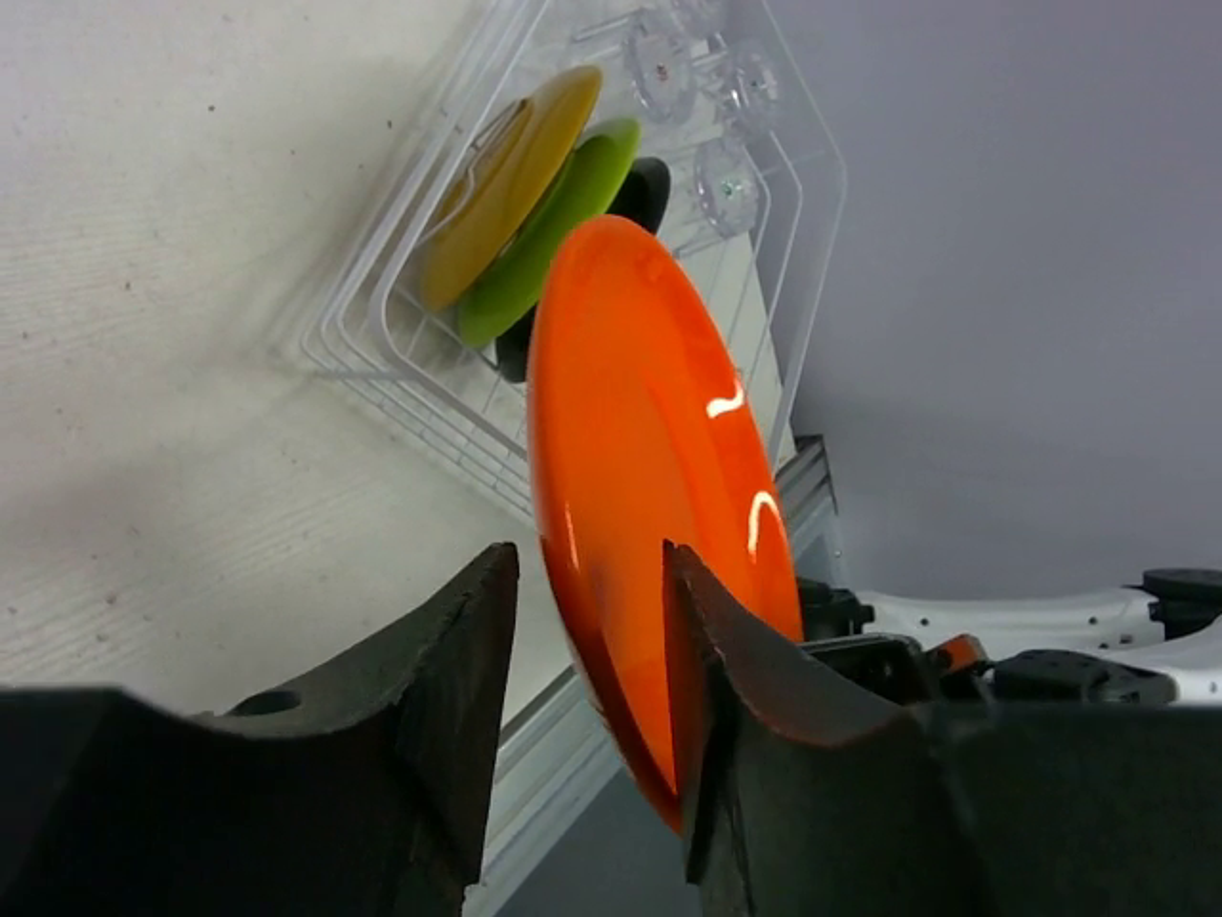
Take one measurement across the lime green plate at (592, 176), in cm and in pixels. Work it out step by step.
Real size ≈ 13.8 cm
Edges: (468, 342), (634, 120)
Apparent size = √((634 − 468)² + (342 − 120)²) = 277 px
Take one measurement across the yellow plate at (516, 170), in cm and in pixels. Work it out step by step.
Real size ≈ 13.5 cm
Edges: (418, 292), (593, 68)
Apparent size = √((593 − 418)² + (292 − 68)²) = 284 px
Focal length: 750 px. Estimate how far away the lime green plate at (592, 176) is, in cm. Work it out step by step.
Distance = focal length × real size / apparent size = 750 × 13.8 / 277 = 37.4 cm
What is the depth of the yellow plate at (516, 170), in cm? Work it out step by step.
Distance = focal length × real size / apparent size = 750 × 13.5 / 284 = 35.7 cm
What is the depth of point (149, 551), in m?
0.322
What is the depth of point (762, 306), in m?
0.763
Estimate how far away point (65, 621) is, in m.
0.298
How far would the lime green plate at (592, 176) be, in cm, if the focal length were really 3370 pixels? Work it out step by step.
Distance = focal length × real size / apparent size = 3370 × 13.8 / 277 = 167.9 cm
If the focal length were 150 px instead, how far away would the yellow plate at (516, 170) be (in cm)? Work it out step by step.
Distance = focal length × real size / apparent size = 150 × 13.5 / 284 = 7.1 cm
